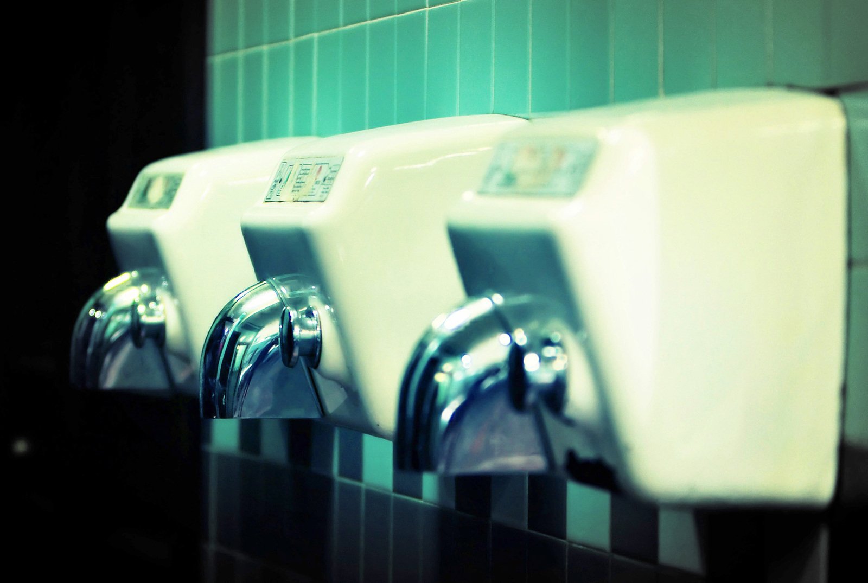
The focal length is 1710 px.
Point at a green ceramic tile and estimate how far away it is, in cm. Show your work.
Position in the image: (410, 68)
Edges: (409, 121), (412, 13)
Size in the image = sqrt((412 - 409)^2 + (121 - 13)^2) = 108 px
Physical size ≈ 9.3 cm
Distance = focal length * physical size / size in the image = 1710 * 9.3 / 108 = 147.3 cm
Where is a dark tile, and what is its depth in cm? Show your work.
Position in the image: (251, 507)
Edges: (251, 460), (251, 555)
Size in the image = 555 - 460 = 95 px
Physical size ≈ 9.7 cm
Distance = focal length * physical size / size in the image = 1710 * 9.7 / 95 = 174.6 cm
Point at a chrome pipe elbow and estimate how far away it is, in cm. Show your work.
Position in the image: (262, 354)
Edges: (236, 416), (293, 276)
Size in the image = sqrt((293 - 236)^2 + (416 - 276)^2) = 151 px
Physical size ≈ 11.5 cm
Distance = focal length * physical size / size in the image = 1710 * 11.5 / 151 = 130.2 cm
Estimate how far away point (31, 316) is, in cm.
194.3
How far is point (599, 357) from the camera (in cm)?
106.4
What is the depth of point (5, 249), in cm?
193.1
